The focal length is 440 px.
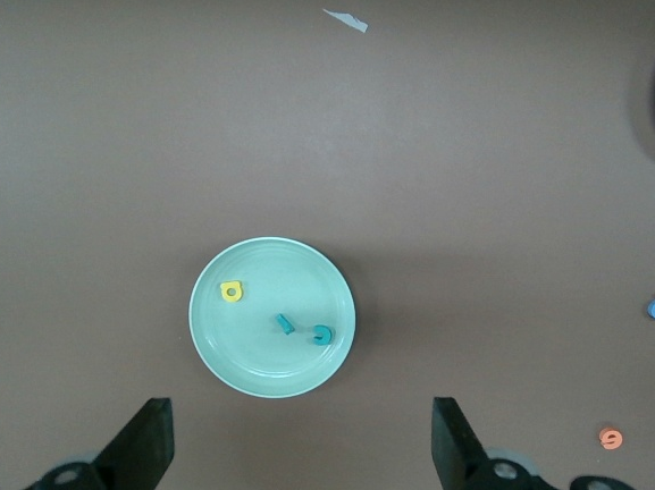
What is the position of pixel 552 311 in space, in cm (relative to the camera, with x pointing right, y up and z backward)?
(27.7, -8.2, -53.6)

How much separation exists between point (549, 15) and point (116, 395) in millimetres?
699

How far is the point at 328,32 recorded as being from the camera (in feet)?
1.635

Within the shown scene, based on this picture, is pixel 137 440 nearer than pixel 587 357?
Yes

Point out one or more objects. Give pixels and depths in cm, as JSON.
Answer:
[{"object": "green plate", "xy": [260, 361], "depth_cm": 54.9}]

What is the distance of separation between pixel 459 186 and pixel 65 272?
495mm

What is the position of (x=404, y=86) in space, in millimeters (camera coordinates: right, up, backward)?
(89, 183, -504)

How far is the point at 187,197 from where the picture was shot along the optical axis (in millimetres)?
530

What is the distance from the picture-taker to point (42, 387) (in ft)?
1.873

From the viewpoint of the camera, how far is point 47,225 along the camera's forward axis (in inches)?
21.25

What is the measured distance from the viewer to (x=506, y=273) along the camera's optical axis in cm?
53.2

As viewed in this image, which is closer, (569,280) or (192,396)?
(569,280)

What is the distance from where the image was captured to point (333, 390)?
0.560 meters

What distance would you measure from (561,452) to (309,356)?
13.79 inches

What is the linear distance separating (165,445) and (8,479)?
24.88 inches

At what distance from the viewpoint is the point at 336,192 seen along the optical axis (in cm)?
52.4

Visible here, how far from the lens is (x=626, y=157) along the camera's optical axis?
508mm

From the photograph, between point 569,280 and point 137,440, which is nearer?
point 137,440
